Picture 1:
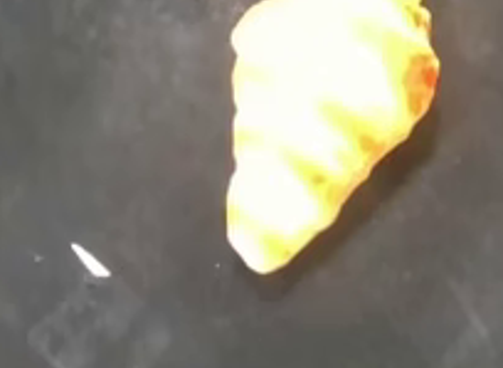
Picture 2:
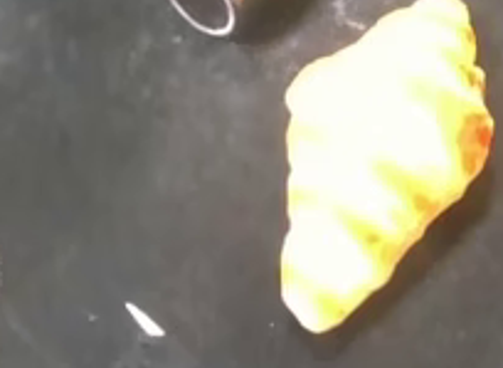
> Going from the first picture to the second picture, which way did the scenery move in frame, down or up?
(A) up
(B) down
B
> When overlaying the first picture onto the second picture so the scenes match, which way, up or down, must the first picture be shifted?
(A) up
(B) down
B
